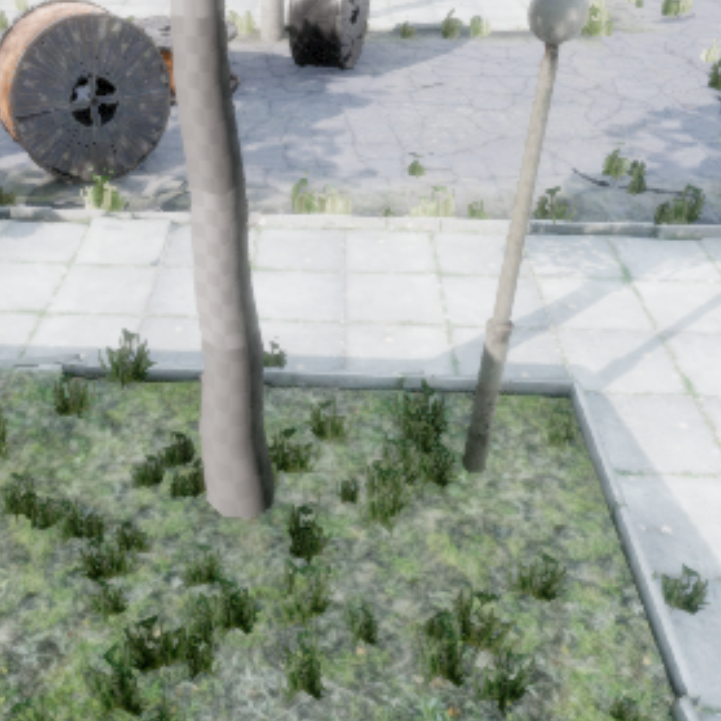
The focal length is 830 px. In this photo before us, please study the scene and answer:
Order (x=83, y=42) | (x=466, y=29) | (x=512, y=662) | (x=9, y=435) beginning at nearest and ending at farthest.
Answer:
1. (x=512, y=662)
2. (x=9, y=435)
3. (x=83, y=42)
4. (x=466, y=29)

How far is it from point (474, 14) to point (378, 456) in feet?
47.7

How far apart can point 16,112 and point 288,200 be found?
341 centimetres

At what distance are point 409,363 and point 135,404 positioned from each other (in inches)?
98.3

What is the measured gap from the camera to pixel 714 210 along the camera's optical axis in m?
10.6

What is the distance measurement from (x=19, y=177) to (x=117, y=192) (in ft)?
6.24

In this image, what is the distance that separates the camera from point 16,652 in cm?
489

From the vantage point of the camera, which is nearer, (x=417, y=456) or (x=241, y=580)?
(x=241, y=580)

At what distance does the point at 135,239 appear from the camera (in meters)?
9.24

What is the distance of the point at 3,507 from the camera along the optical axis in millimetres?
5839

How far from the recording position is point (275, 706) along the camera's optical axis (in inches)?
188

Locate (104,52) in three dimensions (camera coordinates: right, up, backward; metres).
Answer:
(-3.13, 3.72, -9.75)

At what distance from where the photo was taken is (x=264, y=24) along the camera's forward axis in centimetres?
1614

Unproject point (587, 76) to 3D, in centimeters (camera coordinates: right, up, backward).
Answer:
(383, 491, -1493)

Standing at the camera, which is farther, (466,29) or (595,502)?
(466,29)

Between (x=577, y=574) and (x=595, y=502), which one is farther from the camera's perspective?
(x=595, y=502)

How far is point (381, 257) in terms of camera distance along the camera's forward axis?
9.26 metres

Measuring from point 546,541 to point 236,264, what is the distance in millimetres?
2951

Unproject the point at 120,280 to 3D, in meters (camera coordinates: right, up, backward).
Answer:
(-2.59, 0.85, -8.57)

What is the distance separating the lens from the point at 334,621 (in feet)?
17.3

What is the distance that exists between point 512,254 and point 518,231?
164 mm

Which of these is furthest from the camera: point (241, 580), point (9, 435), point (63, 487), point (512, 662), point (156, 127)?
point (156, 127)

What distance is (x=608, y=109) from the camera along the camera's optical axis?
13527 millimetres
